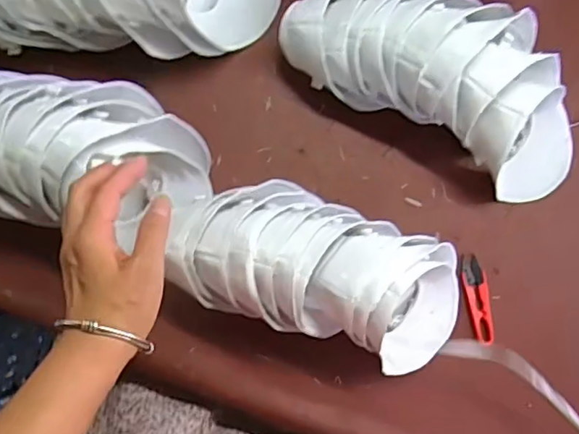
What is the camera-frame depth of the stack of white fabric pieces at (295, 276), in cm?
57.6
